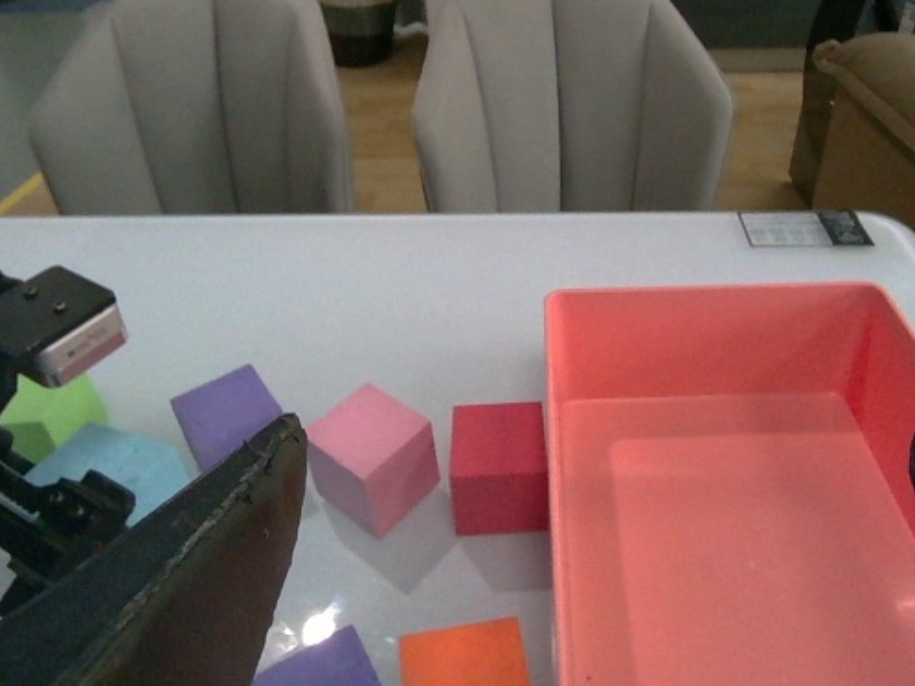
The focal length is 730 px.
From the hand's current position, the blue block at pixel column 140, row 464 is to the left.
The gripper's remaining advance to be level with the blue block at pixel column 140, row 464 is 21.4 cm.
